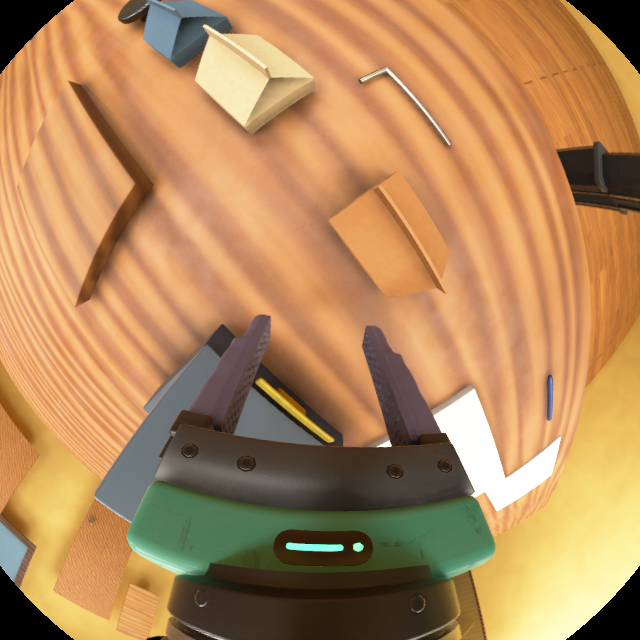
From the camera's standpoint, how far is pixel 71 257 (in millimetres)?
163

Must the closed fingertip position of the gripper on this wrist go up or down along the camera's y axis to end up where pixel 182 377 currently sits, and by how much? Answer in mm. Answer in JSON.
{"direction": "down", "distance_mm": 32}

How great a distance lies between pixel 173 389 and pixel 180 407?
0.013 m

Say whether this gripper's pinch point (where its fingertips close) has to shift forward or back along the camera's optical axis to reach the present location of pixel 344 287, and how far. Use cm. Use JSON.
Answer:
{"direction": "forward", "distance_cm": 4.3}

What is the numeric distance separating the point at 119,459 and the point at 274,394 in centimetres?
13.1

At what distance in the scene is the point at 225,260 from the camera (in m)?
0.201

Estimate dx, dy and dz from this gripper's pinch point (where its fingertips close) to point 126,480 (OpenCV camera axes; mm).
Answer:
(-109, 84, -82)

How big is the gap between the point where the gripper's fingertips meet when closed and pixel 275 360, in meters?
0.092

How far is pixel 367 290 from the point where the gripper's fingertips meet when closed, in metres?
0.071

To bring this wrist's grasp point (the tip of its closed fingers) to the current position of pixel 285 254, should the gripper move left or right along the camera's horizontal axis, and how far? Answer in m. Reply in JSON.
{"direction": "left", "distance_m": 0.028}

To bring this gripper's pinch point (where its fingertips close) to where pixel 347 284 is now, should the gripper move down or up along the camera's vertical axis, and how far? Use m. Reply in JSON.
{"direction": "up", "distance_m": 0.039}

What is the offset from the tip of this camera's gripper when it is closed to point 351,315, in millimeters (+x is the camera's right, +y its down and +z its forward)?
(30, -12, 53)

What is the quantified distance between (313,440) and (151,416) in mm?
145

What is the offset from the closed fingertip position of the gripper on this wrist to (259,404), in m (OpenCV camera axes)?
(-0.047, 0.061, 0.017)

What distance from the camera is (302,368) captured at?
0.804ft

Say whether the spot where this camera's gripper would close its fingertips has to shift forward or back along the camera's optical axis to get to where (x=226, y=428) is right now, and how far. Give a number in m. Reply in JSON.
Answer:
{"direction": "back", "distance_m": 0.091}

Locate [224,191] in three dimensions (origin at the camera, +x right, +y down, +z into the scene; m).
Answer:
(-0.081, -0.109, 0.176)

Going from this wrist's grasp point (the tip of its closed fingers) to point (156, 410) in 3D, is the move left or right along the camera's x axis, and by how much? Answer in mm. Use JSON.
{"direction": "left", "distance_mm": 101}

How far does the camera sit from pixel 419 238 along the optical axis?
147 mm

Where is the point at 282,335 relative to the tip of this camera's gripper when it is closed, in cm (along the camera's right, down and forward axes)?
(-3.4, 0.7, 6.2)
